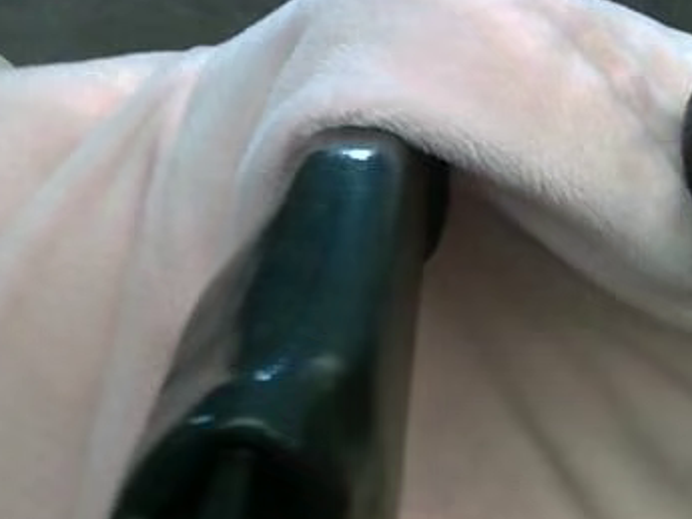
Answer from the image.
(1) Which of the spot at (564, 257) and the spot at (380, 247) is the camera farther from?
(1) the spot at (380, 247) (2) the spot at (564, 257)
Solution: (2) the spot at (564, 257)
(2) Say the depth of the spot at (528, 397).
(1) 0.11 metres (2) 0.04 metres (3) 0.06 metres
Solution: (1) 0.11 metres
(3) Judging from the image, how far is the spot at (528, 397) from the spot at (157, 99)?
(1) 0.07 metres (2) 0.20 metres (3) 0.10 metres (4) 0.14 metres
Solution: (1) 0.07 metres
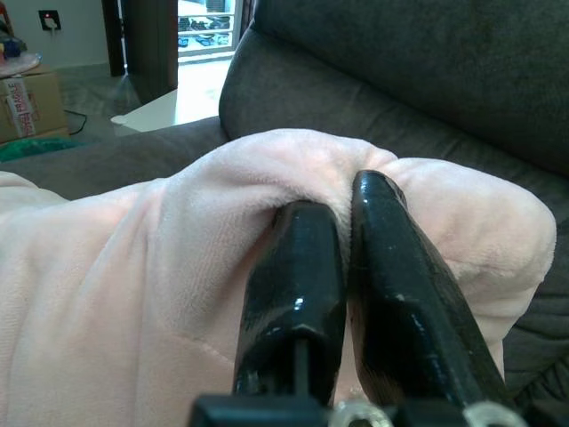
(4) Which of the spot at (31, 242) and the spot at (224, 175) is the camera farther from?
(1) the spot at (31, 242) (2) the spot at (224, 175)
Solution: (1) the spot at (31, 242)
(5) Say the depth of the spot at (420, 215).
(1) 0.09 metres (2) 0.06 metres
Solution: (1) 0.09 metres
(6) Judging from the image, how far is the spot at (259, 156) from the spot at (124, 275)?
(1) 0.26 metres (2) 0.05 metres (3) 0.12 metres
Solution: (2) 0.05 metres
